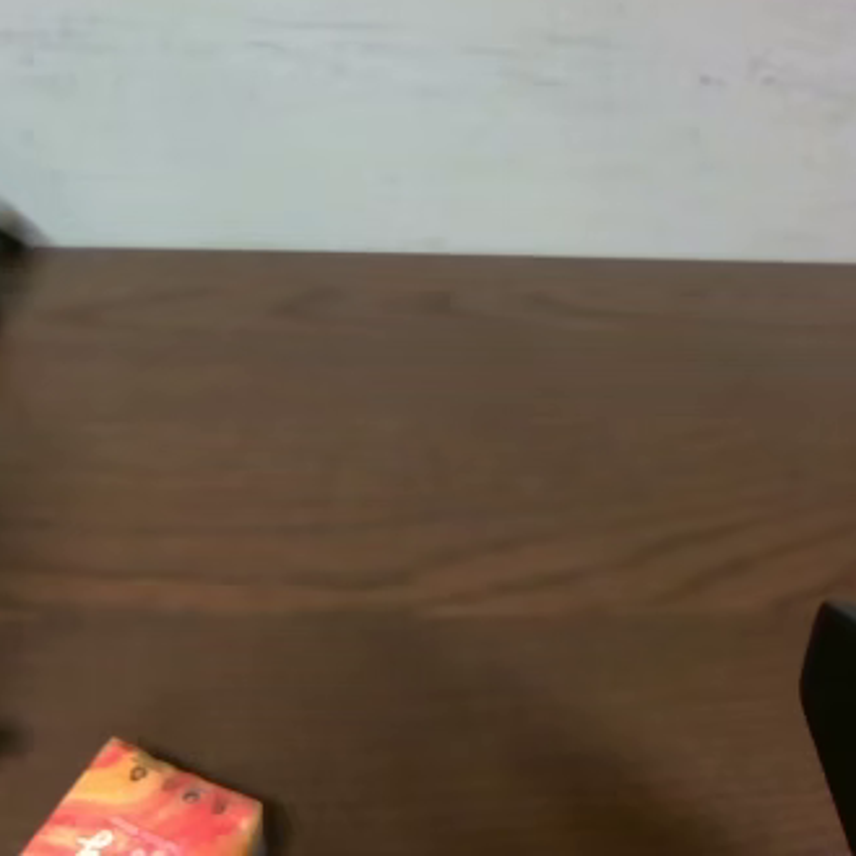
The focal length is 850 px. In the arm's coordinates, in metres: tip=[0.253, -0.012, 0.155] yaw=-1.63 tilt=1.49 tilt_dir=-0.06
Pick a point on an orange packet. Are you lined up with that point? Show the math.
Orange packet: at (139, 807)
Spot straight below the gripper: below the picture
Offset right in the picture ≈ -0.056 m
Offset up in the picture ≈ 0.076 m
Picture right, in the arm's axes = (cos(yaw), sin(yaw)) = (cos(-1.63), sin(-1.63)) = (-0.059, -0.998)
Picture up, in the arm's axes = (-sin(yaw), cos(yaw)) = (0.998, -0.059)
Move = offset right × picture right + offset up × picture up = -0.056 × (-0.059, -0.998) + 0.076 × (0.998, -0.059) = (0.079, 0.051) m
Target = tip + move = (0.253, -0.012) + (0.079, 0.051) = (0.332, 0.039) m
Length of the move = √(0.079² + 0.051²) = 0.094 m
Lined up (within 0.02 m)? 0.094 ≥ 0.02, so no
